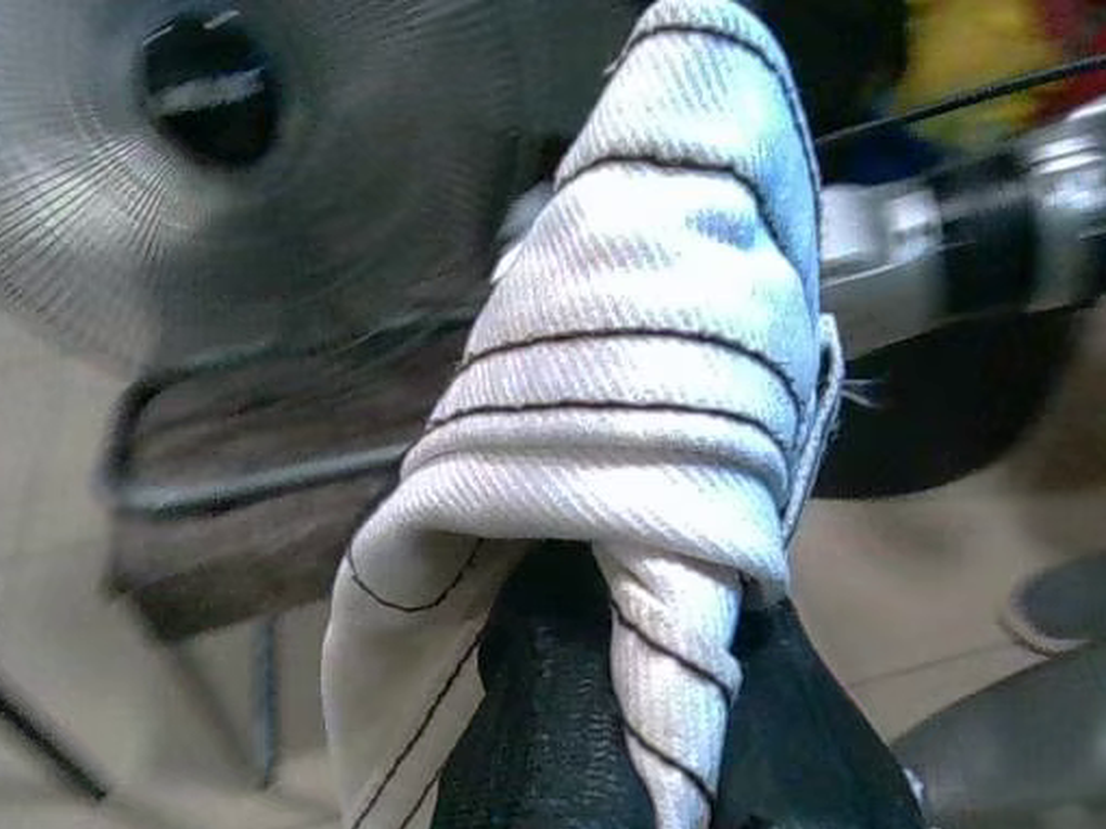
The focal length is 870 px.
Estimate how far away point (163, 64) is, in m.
0.614
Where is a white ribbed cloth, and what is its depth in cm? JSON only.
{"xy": [638, 400], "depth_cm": 6.6}
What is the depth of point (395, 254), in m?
0.824
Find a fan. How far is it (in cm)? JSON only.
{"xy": [181, 179], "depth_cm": 66.0}
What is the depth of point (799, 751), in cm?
6.2
